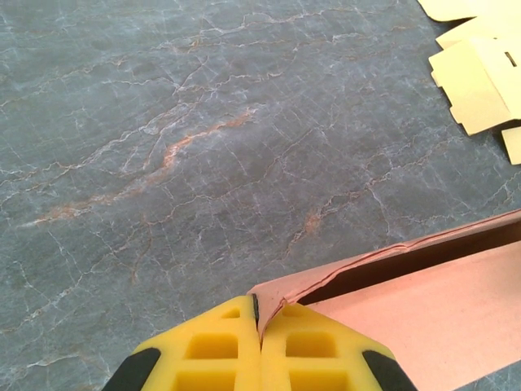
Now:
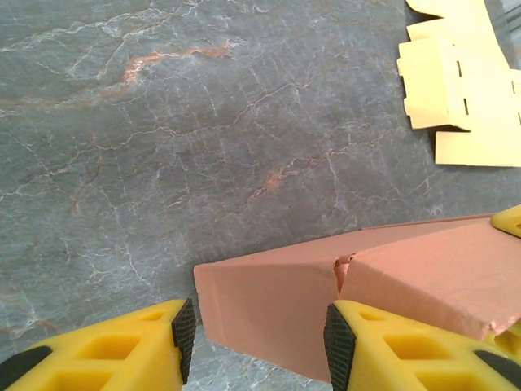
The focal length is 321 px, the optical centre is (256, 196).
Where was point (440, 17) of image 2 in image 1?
[471, 18]
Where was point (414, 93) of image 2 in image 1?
[460, 99]
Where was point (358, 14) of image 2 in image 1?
[376, 46]
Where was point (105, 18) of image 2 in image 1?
[145, 122]
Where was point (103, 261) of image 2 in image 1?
[161, 320]
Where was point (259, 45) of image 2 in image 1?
[277, 103]
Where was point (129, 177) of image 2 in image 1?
[176, 243]
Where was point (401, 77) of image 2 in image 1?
[441, 88]
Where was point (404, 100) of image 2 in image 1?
[450, 109]
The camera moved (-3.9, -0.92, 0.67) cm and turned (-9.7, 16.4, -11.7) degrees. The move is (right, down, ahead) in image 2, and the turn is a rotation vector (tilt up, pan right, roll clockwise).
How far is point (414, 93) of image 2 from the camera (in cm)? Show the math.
Match in image 1: (460, 99)
Lens distortion: small
Corrected for the turn = (460, 99) rotated by (9.7, -16.4, 11.7) degrees = (374, 86)
Shift in x = 374 - 414 = -40 px
Pixels from centre = 374 - 256 = 118 px
Depth = (focal length × move right - pixels from centre × move ahead) / shift = (321 × (-3.9) - 118 × 0.67) / (-40) = (-1251.9 - 79.06) / (-40) = -1330.96 / (-40) = 33.3 cm
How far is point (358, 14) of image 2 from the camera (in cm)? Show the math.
Match in image 1: (376, 46)
Lens distortion: small
Corrected for the turn = (376, 46) rotated by (9.7, -16.4, 11.7) degrees = (319, 9)
Shift in x = 319 - 358 = -39 px
Pixels from centre = 319 - 256 = 63 px
Depth = (focal length × move right - pixels from centre × move ahead) / shift = (321 × (-3.9) - 63 × 0.67) / (-39) = (-1251.9 - 42.21) / (-39) = -1294.11 / (-39) = 33.2 cm
